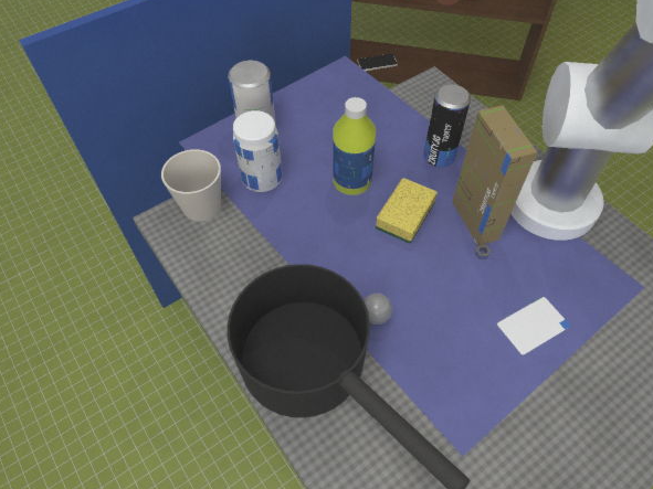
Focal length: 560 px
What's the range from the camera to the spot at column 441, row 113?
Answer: About 32.8 inches from the camera.
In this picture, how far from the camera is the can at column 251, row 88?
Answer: The camera is 34.1 inches from the can at column 251, row 88.
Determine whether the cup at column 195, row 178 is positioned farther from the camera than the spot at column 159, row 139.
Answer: No
